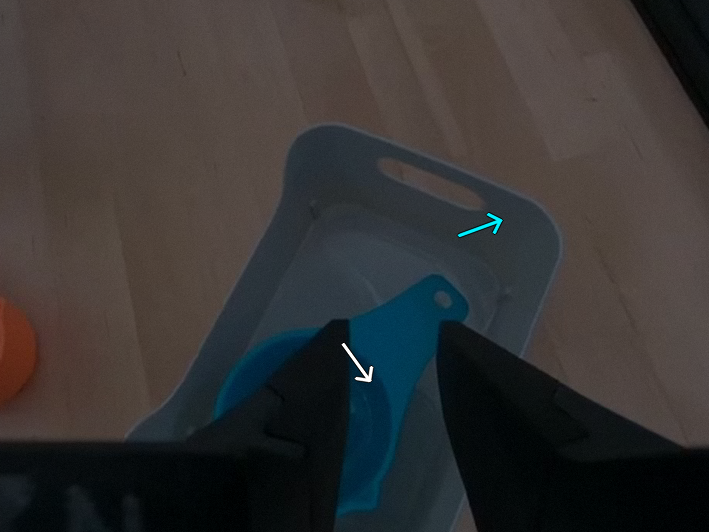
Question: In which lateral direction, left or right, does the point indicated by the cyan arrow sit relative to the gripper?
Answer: Right!

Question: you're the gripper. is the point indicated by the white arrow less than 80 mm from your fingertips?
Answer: Nope

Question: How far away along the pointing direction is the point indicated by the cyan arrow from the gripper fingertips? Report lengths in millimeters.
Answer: 150 mm ahead.

